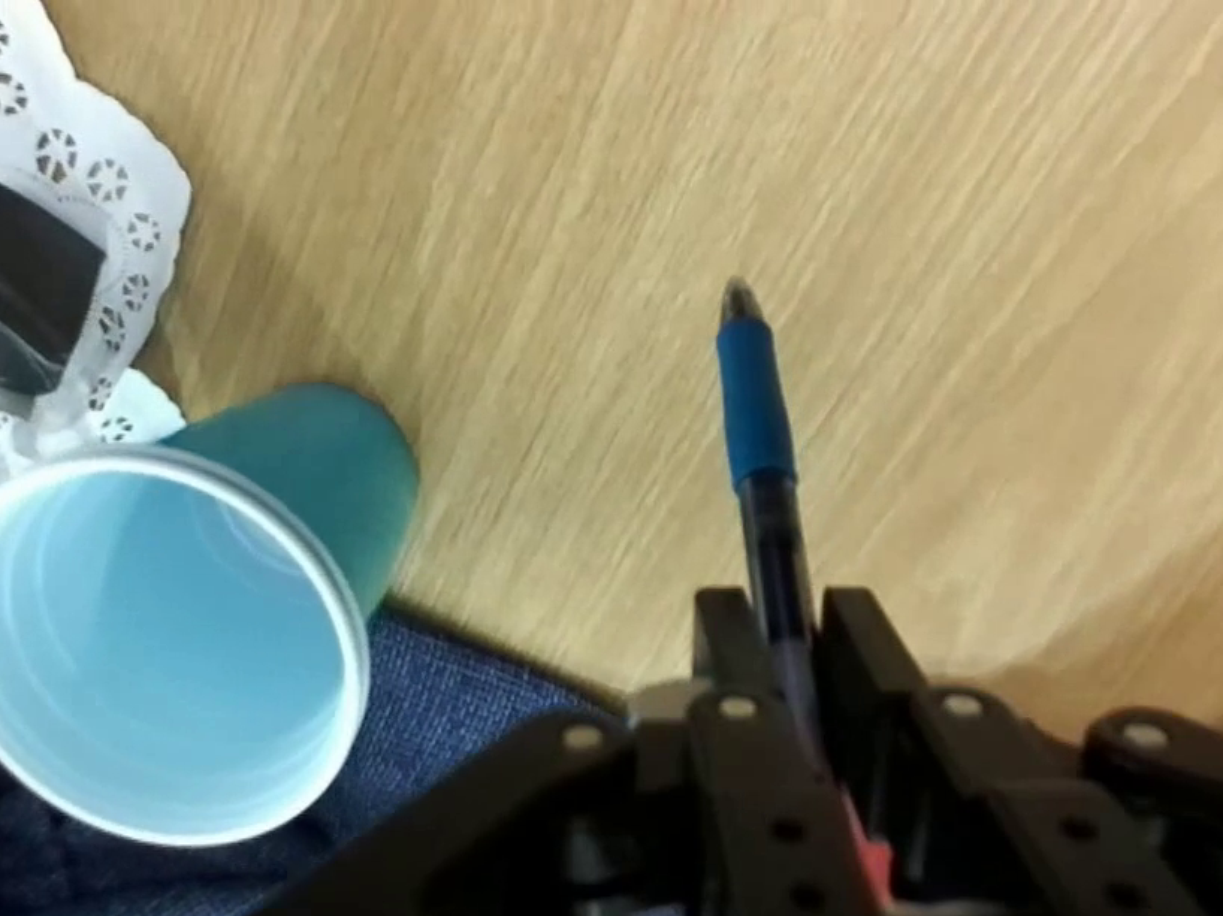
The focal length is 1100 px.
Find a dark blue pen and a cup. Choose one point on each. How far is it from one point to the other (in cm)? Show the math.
Dark blue pen: pixel (749, 371), depth ≈ 19.8 cm
Cup: pixel (165, 573), depth ≈ 30.0 cm
Difference across the image ≈ 15.0 cm
Depth difference = 30.0 - 19.8 = 10.2 cm
Total distance = sqrt(difference across the image^2 + depth difference^2) = sqrt(15.0^2 + 10.2^2) = 18.1 cm
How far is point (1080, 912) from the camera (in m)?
0.087
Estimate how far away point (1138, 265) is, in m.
0.315
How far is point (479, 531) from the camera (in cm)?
36.4
